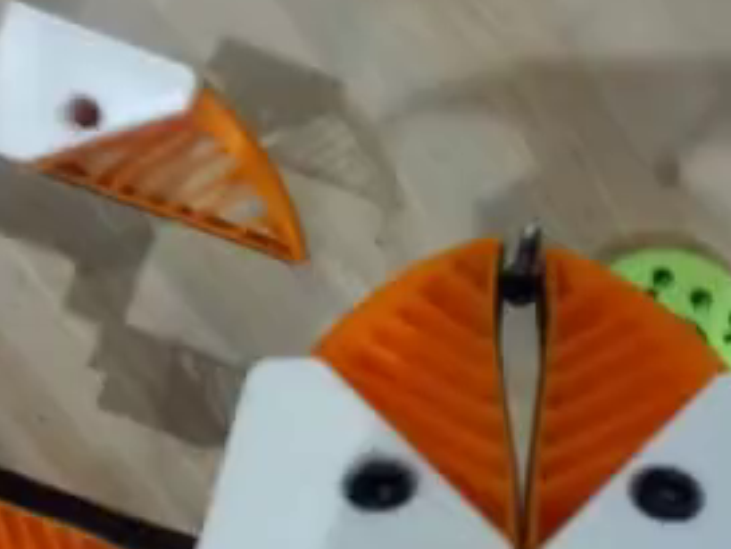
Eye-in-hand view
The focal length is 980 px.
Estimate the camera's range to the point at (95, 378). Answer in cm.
48.6
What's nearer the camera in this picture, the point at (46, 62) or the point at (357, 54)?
point at (46, 62)
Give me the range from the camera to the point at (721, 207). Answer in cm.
42.8
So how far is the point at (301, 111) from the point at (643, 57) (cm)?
15.5
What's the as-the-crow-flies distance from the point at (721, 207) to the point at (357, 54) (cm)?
17.8
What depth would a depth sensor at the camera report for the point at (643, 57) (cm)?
41.6
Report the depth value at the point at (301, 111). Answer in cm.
44.3
